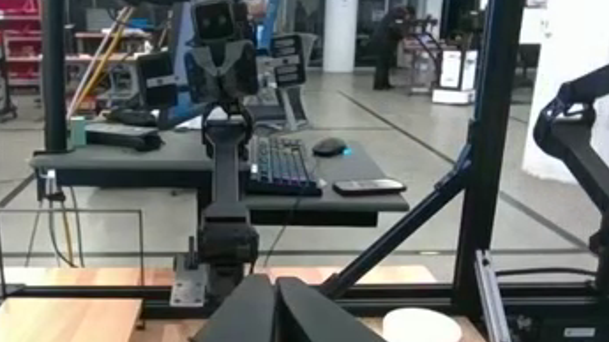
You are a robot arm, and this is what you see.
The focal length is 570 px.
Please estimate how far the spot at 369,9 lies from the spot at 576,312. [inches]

163.5 inches

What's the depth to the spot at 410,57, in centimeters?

488.2 centimeters

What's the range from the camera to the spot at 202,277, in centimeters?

77.3 centimeters

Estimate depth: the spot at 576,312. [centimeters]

92.4 centimeters

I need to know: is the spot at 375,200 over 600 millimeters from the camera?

yes

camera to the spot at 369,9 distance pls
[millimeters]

4791 millimeters

